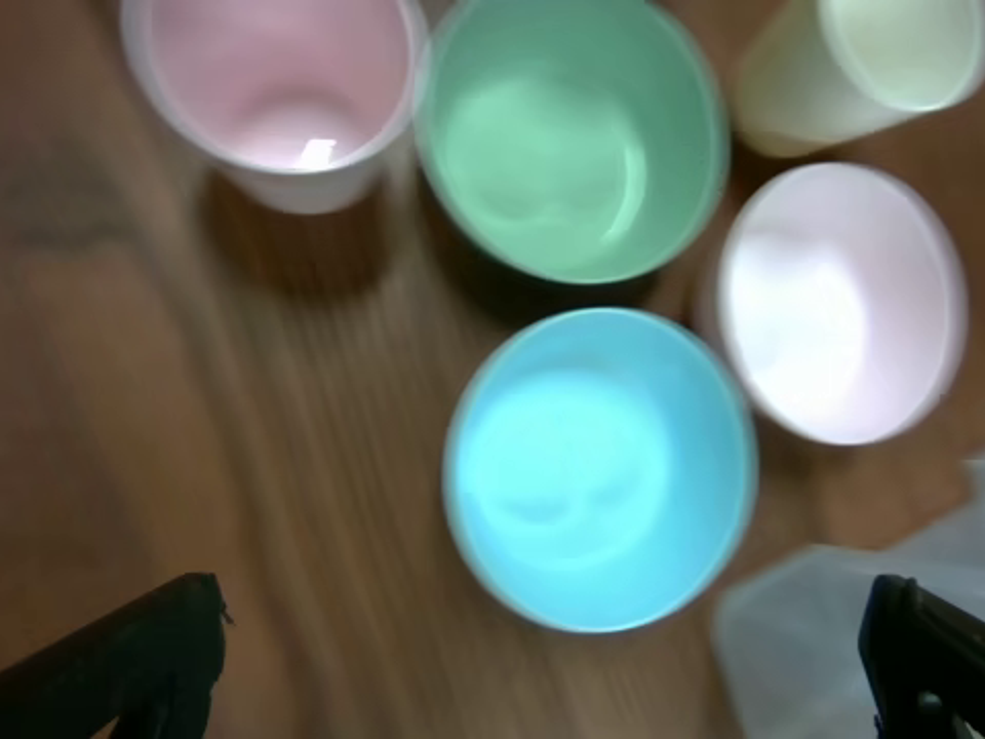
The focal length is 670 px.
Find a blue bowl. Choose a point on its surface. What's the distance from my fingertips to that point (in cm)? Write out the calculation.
Where the fingertips would meet: pixel (539, 606), depth ≈ 9.5 cm
Blue bowl: pixel (602, 440), depth ≈ 29.0 cm
Forward = object depth - fingertip depth = 29.0 - 9.5 = 19.5 cm
Right of the fingertips ≈ 2.5 cm
Down from the fingertips ≈ -0.3 cm
Distance = sqrt(forward^2 + right^2 + down^2) = sqrt(19.5^2 + 2.5^2 + (-0.3)^2) = 19.7 cm
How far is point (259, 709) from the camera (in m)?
0.251
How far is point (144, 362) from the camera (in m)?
0.246
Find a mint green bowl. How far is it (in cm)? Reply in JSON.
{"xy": [571, 124], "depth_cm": 29.7}
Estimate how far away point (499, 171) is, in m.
0.287
